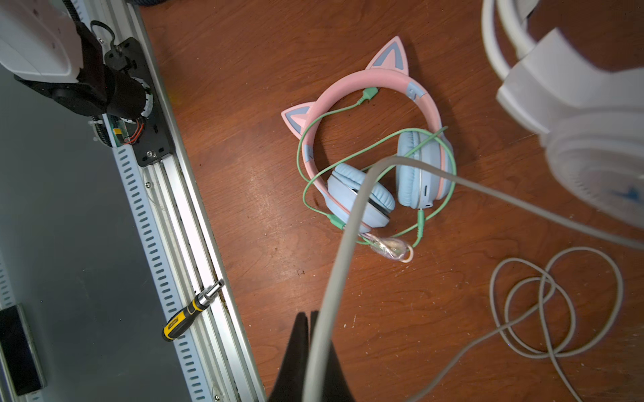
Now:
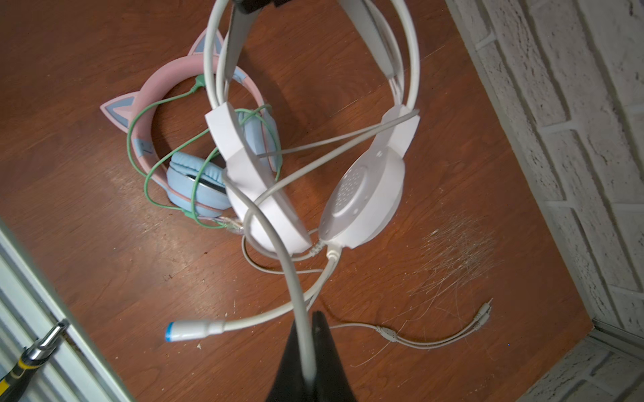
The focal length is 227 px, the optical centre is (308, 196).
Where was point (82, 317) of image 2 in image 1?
[233, 282]
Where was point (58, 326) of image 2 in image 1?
[218, 284]
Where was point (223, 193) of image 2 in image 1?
[383, 214]
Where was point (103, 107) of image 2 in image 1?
[283, 113]
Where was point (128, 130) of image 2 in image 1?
[300, 136]
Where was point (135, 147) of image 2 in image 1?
[304, 152]
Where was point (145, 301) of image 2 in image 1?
[279, 287]
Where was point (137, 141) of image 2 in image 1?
[306, 147]
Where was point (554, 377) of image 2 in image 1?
out of view
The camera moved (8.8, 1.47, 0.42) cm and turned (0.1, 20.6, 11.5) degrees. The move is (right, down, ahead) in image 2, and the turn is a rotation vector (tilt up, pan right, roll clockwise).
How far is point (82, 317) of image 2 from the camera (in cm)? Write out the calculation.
Match in image 1: (233, 282)
Lens distortion: small, but non-square pixels can throw off triangulation
Depth by eye ≈ 30.5 cm
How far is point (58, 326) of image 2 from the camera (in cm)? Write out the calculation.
Match in image 1: (218, 284)
Lens distortion: small, but non-square pixels can throw off triangulation
Depth by eye ≈ 29.1 cm
